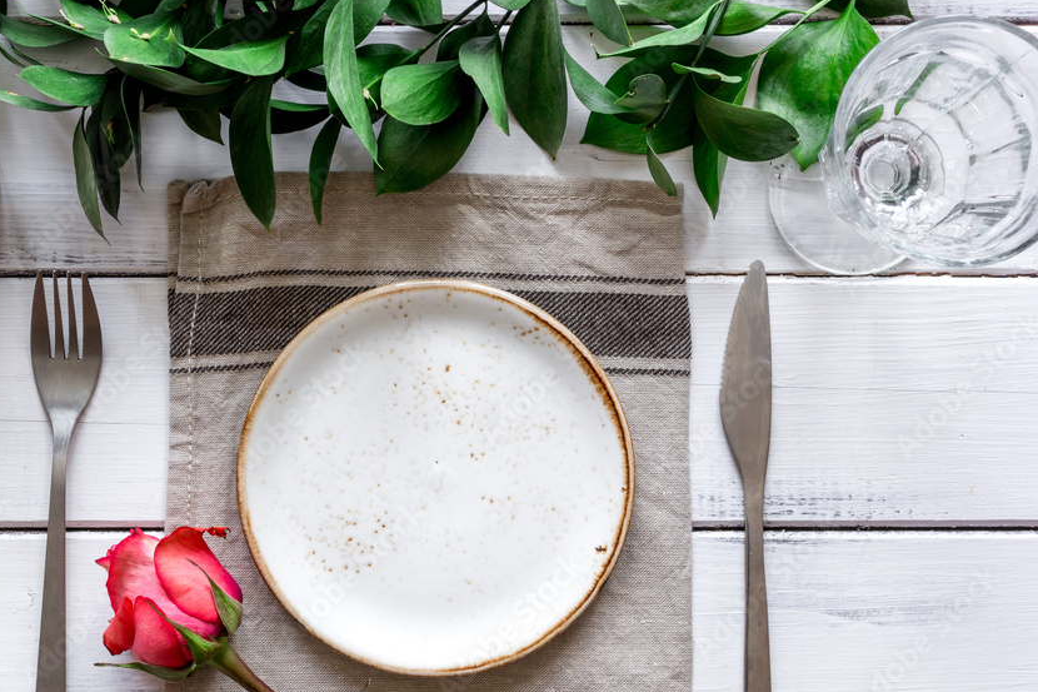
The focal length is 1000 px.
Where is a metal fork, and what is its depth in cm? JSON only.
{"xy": [64, 413], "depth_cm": 41.2}
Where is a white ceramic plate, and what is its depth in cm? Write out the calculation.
Position in the image: (434, 477)
Endpoints: (239, 507), (629, 447)
Size in the image = sqrt((629 - 239)**2 + (507 - 447)**2) = 395 px
True size ~ 16.0 cm
Distance from the camera = focal length * true size / size in the image = 1000 * 16.0 / 395 = 40.5 cm
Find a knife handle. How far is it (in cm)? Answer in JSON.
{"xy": [755, 655], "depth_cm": 40.9}
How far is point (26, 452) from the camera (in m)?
0.418
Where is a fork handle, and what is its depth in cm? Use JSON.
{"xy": [53, 625], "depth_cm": 40.3}
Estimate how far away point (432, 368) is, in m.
0.409
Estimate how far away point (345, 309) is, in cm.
39.7
